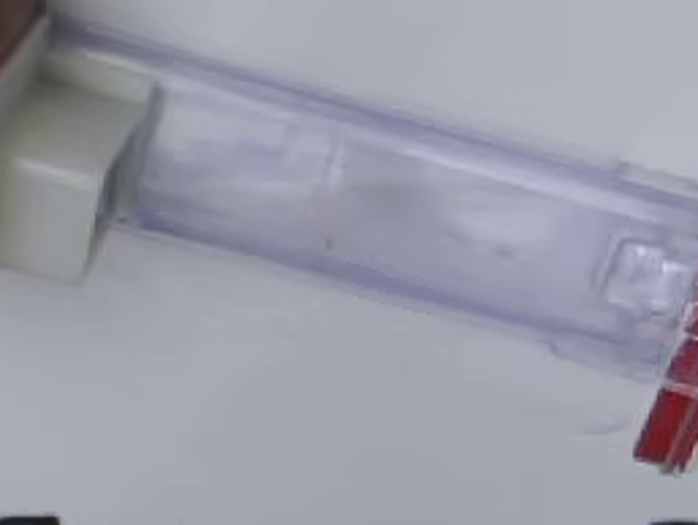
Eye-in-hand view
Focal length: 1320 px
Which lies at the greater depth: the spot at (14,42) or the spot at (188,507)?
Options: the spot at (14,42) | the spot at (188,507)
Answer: the spot at (188,507)
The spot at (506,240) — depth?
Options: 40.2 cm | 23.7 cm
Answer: 23.7 cm
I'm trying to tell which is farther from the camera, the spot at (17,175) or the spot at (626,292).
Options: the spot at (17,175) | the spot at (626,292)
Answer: the spot at (626,292)
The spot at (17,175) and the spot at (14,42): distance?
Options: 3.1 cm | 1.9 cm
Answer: 1.9 cm
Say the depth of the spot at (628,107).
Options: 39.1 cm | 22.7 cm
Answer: 22.7 cm
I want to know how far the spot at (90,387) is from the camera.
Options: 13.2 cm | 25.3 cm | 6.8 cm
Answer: 25.3 cm
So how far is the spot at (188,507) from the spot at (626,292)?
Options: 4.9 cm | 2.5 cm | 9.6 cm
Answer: 9.6 cm
